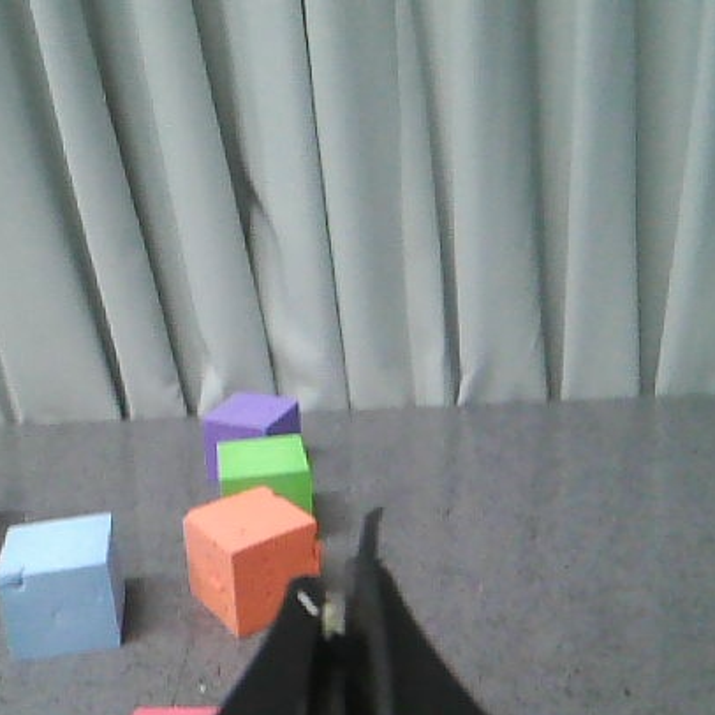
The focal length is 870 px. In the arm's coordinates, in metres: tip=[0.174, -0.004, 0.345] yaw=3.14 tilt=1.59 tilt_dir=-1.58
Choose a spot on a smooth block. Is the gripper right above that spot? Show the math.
Smooth block: at (58, 582)
Going straight down, the gripper lands: below the image
Gap right in the image: about -0.175 m
Gap up in the image: about 0.333 m
Image right, in the arm's axes = (cos(yaw), sin(yaw)) = (cos(3.14), sin(3.14)) = (-1.000, 0.002)
Image up, in the arm's axes = (-sin(yaw), cos(yaw)) = (-0.002, -1.000)
Move = gap right * image right + gap up * image up = -0.175 * (-1.000, 0.002) + 0.333 * (-0.002, -1.000) = (0.174, -0.333) m
New position = tip + move = (0.174, -0.004) + (0.174, -0.333) = (0.348, -0.337) m
Distance to move = sqrt(0.174^2 + (-0.333)^2) = 0.376 m
Lined up (within 0.02 m)? 0.376 >= 0.02, so no
